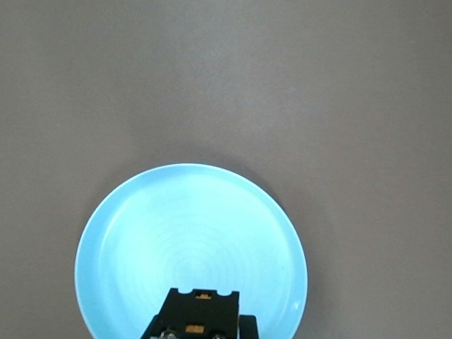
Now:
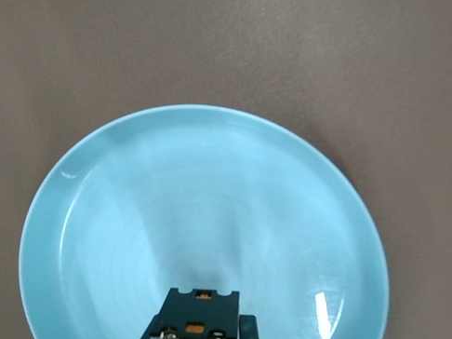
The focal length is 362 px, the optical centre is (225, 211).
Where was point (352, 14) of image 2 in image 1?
[268, 107]
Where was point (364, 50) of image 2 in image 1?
[277, 126]
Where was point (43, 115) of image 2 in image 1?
[86, 175]
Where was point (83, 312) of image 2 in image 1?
[114, 303]
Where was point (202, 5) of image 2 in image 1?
[182, 106]
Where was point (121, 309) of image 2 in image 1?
[140, 298]
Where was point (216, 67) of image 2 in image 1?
[193, 140]
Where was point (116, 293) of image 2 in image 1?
[137, 287]
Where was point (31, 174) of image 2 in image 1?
[78, 213]
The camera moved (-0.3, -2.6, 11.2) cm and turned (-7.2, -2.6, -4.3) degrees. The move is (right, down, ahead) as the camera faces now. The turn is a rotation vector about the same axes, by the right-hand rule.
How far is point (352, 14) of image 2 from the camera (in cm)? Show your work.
In image 1: (268, 107)
Lens distortion: small
Corrected for the turn = (268, 107) rotated by (7.2, 2.6, 4.3) degrees = (297, 59)
Parallax in x = 297 - 352 = -55 px
Pixels from centre = 297 - 225 = 72 px
Depth = (focal length * move right - pixels from centre * move ahead) / parallax = (362 * (-0.3) - 72 * 11.2) / (-55) = (-108.6 - 806.4) / (-55) = -915 / (-55) = 16.6 cm
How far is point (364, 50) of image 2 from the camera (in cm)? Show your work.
In image 1: (277, 126)
Lens distortion: small
Corrected for the turn = (277, 126) rotated by (7.2, 2.6, 4.3) degrees = (305, 80)
Parallax in x = 305 - 364 = -59 px
Pixels from centre = 305 - 225 = 80 px
Depth = (focal length * move right - pixels from centre * move ahead) / parallax = (362 * (-0.3) - 80 * 11.2) / (-59) = (-108.6 - 896) / (-59) = -1004.6 / (-59) = 17.0 cm
